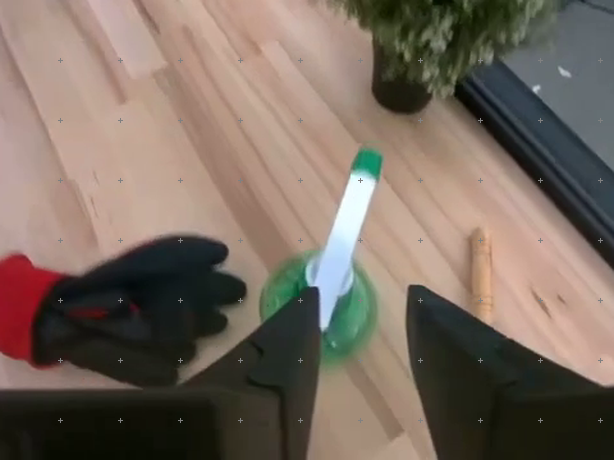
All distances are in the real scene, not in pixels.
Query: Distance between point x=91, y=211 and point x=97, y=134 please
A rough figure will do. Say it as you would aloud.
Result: eight centimetres
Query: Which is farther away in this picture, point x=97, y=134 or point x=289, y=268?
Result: point x=97, y=134
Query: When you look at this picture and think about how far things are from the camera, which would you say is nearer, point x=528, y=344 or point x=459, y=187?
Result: point x=528, y=344
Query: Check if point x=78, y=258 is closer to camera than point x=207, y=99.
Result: yes
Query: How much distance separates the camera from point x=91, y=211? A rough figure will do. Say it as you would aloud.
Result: thirty-seven centimetres
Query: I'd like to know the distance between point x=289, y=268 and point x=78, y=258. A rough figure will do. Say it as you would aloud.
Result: nineteen centimetres
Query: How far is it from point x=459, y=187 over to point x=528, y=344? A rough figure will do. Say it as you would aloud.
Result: sixteen centimetres
